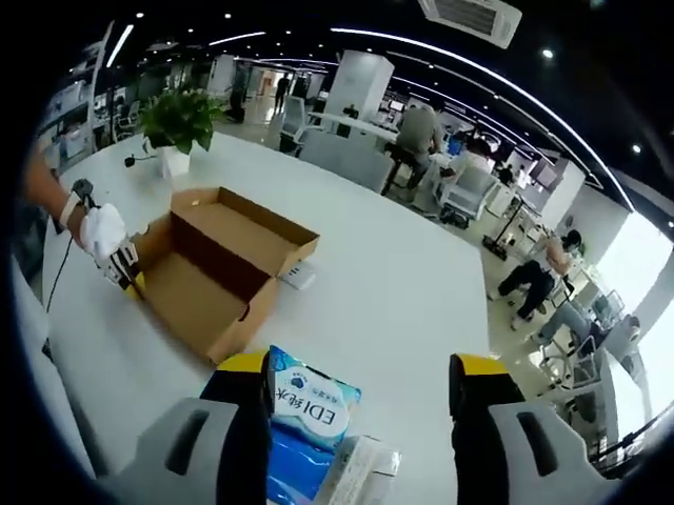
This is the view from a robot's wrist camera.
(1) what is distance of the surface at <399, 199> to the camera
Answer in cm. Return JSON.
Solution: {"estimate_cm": 282.4}
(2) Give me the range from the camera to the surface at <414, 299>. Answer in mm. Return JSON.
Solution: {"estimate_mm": 505}
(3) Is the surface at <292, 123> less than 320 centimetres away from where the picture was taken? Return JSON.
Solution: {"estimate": true}
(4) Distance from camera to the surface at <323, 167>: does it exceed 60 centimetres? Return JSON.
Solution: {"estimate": true}
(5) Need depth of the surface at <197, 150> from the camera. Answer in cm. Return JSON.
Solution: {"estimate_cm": 82.7}
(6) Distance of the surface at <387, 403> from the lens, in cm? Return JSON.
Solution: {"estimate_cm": 30.4}
